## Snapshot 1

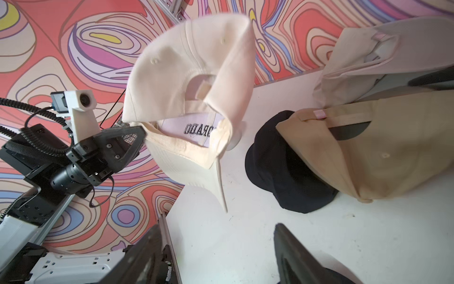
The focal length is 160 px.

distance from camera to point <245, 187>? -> 45.8 centimetres
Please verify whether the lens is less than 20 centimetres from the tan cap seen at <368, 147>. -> Nope
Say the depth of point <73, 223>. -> 63.1 centimetres
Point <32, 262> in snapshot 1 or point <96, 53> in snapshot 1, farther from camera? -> Point <96, 53> in snapshot 1
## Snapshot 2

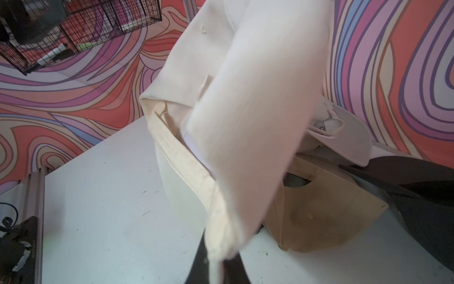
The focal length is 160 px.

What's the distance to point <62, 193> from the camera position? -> 45.9 centimetres
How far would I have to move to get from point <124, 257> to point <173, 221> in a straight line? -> 10.8 centimetres
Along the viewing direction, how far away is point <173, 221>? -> 34.6 centimetres
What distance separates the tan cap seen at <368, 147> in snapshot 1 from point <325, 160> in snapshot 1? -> 6.8 centimetres
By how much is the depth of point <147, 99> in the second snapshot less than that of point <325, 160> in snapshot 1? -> 6.3 centimetres
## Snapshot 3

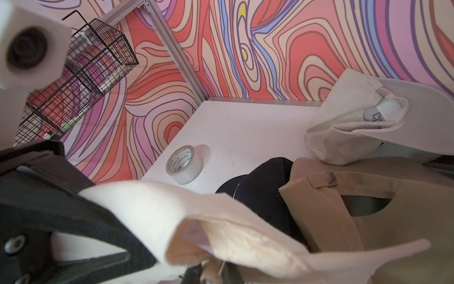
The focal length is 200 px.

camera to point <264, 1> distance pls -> 45.4 centimetres
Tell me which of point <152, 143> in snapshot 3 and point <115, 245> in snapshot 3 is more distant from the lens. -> Point <152, 143> in snapshot 3
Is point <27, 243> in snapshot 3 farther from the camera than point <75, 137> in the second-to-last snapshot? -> Nope
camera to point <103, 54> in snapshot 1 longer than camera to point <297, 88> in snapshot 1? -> Yep
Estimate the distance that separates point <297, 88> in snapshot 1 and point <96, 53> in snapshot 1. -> 74.1 centimetres
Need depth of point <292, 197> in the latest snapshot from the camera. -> 25.8 centimetres
